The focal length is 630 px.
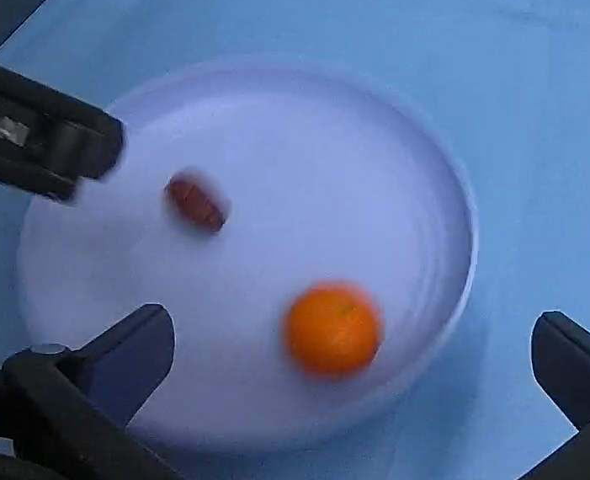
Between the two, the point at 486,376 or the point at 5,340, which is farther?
the point at 5,340

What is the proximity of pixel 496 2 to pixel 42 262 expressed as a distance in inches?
12.45

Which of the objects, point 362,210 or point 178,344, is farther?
point 362,210

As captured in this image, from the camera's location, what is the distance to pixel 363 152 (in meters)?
0.302

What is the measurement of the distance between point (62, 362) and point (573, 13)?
1.268ft

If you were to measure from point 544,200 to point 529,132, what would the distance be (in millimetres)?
46

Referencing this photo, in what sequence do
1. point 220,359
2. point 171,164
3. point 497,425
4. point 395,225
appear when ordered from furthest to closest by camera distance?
point 171,164 → point 395,225 → point 220,359 → point 497,425

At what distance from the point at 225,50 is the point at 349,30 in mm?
78

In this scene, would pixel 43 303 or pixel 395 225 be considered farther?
pixel 395 225

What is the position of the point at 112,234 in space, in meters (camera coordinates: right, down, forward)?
(-0.086, -0.001, 0.288)

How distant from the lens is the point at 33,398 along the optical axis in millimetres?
80

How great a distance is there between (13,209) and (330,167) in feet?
0.545

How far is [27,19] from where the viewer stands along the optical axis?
0.390 metres

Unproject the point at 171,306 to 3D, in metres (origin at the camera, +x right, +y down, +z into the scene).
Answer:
(-0.053, 0.029, 0.268)

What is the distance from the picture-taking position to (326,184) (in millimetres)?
297

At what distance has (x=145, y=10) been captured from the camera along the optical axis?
393 mm

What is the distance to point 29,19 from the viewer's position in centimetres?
38.8

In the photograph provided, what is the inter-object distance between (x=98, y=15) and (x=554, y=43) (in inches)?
11.74

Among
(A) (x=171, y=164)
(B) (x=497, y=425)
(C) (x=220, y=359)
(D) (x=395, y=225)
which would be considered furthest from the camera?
(A) (x=171, y=164)

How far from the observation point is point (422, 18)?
0.375 meters

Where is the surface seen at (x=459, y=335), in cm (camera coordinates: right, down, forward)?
(6.7, 4.0, 25.3)

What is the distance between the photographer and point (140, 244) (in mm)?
285

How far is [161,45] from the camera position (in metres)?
0.374
